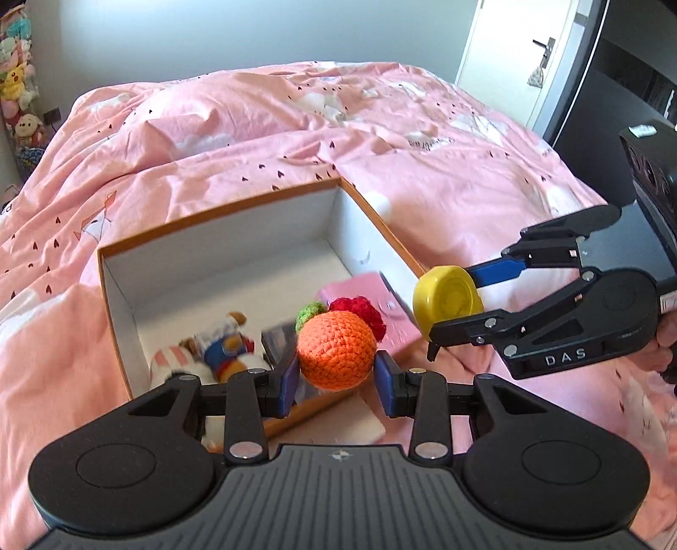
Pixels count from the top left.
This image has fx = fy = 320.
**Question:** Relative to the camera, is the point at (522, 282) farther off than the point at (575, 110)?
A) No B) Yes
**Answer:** A

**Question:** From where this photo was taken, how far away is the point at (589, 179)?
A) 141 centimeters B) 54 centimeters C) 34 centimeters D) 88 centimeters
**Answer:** A

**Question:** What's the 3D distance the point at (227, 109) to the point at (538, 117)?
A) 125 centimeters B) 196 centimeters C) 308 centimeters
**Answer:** B

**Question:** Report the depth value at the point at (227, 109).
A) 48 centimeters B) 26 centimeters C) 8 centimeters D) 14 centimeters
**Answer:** A

